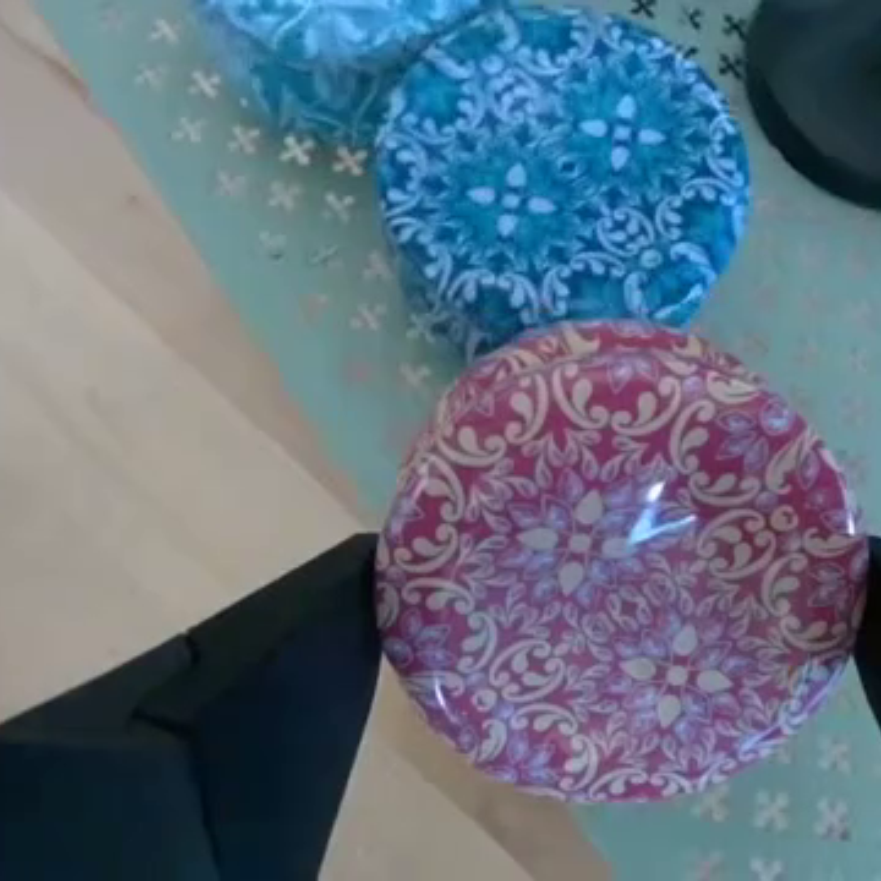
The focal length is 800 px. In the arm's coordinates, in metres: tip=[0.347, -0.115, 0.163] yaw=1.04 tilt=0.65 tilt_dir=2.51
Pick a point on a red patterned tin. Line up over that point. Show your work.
Red patterned tin: pixel (620, 561)
Going straight down, the gripper lands at: (626, 569)
Error right in the picture ≈ -0.003 m
Error up in the picture ≈ -0.001 m
Picture right, in the arm's axes = (cos(yaw), sin(yaw)) = (cos(1.04), sin(1.04)) = (0.506, 0.862)
Picture up, in the arm's axes = (-sin(yaw), cos(yaw)) = (-0.862, 0.506)
Move = error right × picture right + error up × picture up = -0.003 × (0.506, 0.862) + (-0.001) × (-0.862, 0.506) = (-0.001, -0.003) m
Target = tip + move = (0.347, -0.115) + (-0.001, -0.003) = (0.346, -0.118) m
Distance to move = √((-0.001)² + (-0.003)²) = 0.003 m
Already lined up (within 0.02 m)? 0.003 < 0.02, so yes
